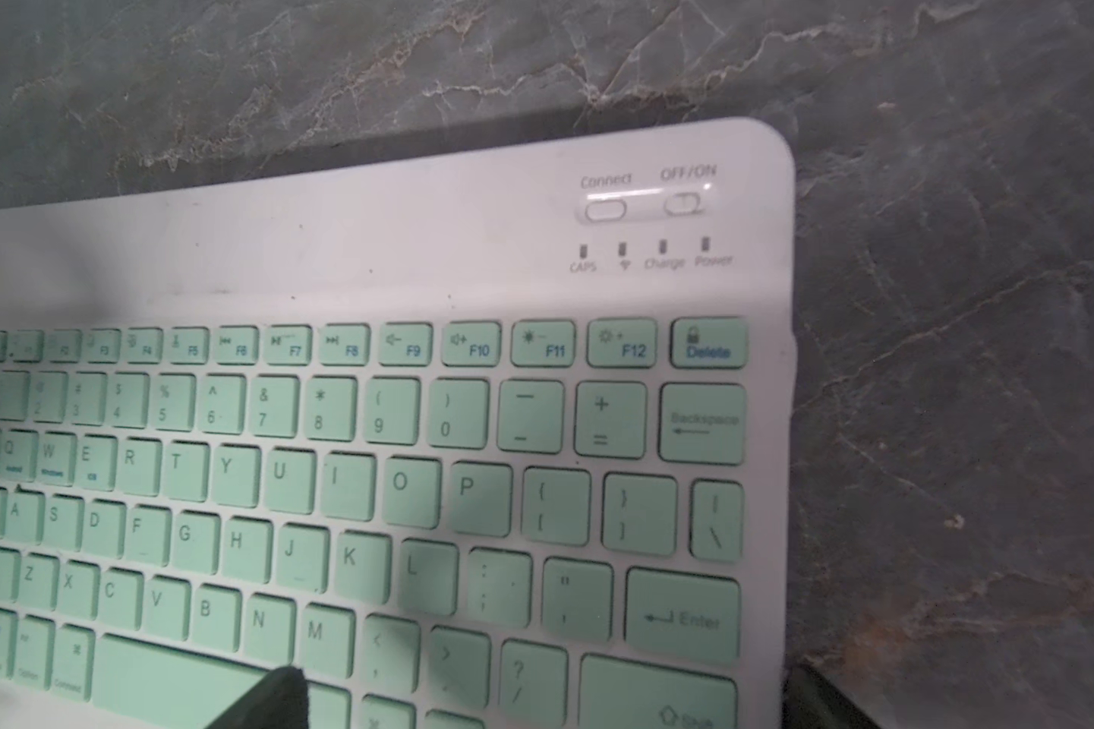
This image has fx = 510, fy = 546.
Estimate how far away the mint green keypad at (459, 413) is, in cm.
12.1
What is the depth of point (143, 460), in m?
0.135
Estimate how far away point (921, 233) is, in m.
0.101
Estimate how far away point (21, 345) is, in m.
0.153
